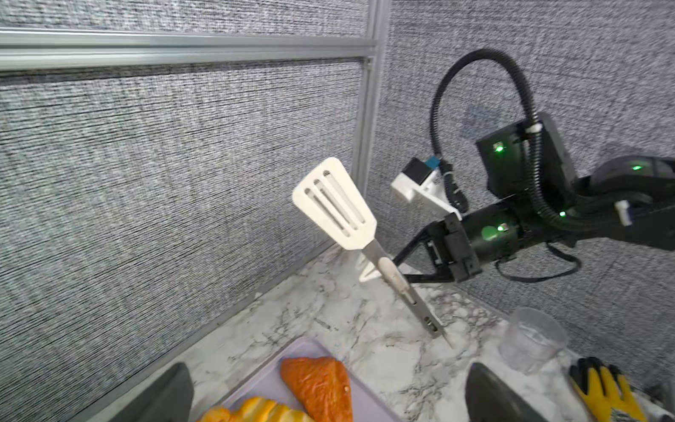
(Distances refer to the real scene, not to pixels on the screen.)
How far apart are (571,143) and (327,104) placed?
46.8 centimetres

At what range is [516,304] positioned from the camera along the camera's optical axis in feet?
2.263

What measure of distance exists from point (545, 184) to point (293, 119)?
1.470 ft

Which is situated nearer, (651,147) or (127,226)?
(127,226)

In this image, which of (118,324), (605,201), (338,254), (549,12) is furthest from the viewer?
(338,254)

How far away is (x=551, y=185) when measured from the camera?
298mm

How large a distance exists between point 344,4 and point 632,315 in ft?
2.580

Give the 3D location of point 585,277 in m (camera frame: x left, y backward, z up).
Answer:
(-0.493, -0.587, -0.125)

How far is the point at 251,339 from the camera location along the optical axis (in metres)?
0.545

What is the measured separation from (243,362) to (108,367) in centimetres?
22.1

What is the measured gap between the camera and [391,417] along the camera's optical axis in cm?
45.3

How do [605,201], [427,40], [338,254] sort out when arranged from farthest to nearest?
1. [338,254]
2. [427,40]
3. [605,201]

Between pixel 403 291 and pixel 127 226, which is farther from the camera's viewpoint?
pixel 127 226

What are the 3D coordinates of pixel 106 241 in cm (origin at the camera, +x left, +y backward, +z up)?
(33.6, -39.7, -4.2)

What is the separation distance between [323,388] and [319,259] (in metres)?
0.341

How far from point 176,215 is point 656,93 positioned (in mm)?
764

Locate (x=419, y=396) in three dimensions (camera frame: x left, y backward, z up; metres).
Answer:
(-0.139, -0.489, -0.298)

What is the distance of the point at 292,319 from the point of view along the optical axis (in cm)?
59.0

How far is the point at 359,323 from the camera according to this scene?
1.962 feet

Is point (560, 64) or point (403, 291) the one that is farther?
point (560, 64)

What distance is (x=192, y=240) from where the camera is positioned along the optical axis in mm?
509

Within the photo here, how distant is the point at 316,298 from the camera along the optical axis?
644 millimetres

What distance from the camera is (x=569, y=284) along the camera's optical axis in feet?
1.994
